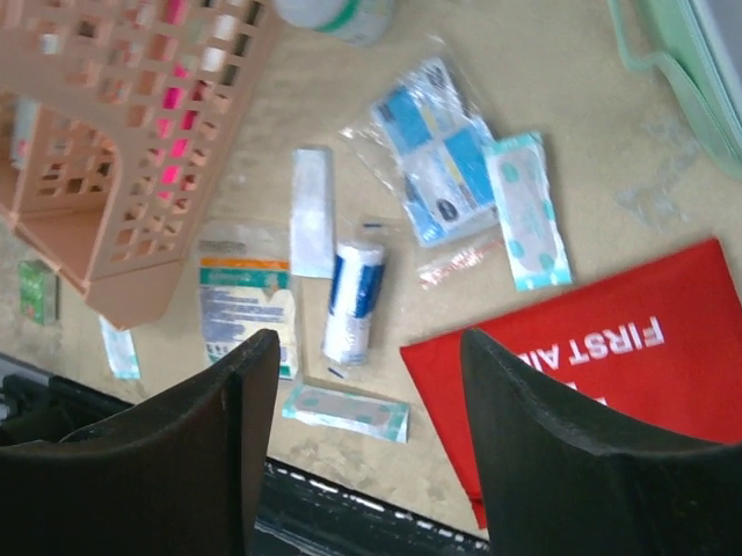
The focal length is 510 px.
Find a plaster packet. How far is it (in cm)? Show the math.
Pixel: (366, 416)
Edge pixels: (286, 400), (407, 424)
Size in the image = √((407 − 286)² + (424 − 400)²) = 123 px
Actual size ≈ 9.1 cm
Distance from the camera = focal length × actual size / size in the image = 510 × 9.1 / 123 = 37.7 cm
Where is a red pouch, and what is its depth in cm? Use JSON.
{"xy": [642, 338], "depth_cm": 26.6}
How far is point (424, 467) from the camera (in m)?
0.365
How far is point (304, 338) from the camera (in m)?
0.382
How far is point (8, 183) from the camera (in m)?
0.384
